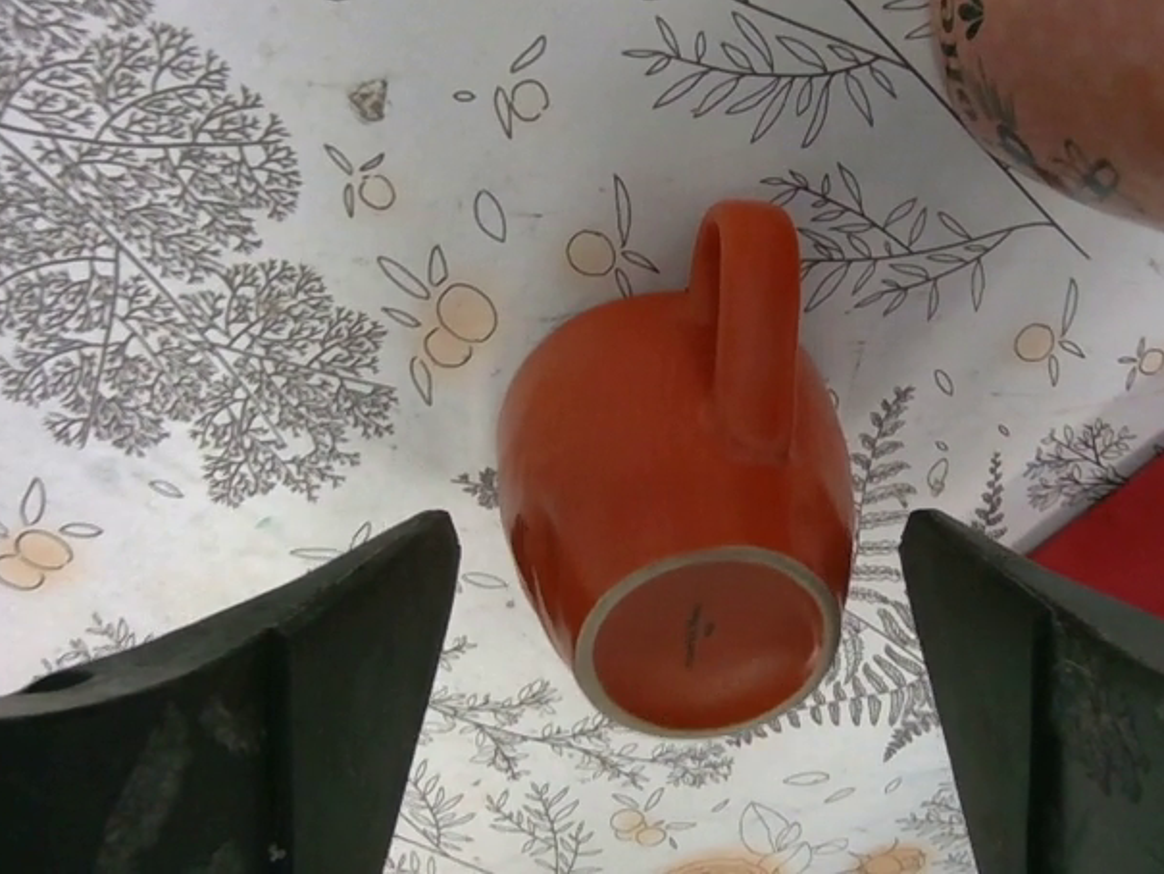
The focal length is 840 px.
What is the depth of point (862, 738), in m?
0.22
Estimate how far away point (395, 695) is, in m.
0.12
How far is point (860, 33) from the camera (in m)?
0.13
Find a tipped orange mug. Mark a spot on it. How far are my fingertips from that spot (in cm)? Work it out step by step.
Where the fingertips would meet: pixel (678, 524), depth ≈ 14.9 cm
Tipped orange mug: pixel (676, 509), depth ≈ 11.2 cm
Forward = object depth − fingertip depth = 11.2 − 14.9 = -3.7 cm
Right of the fingertips ≈ 0.0 cm
Down from the fingertips ≈ -0.7 cm
Distance = √(forward² + right² + down²) = √((-3.7)² + 0.0² + (-0.7)²) = 3.8 cm
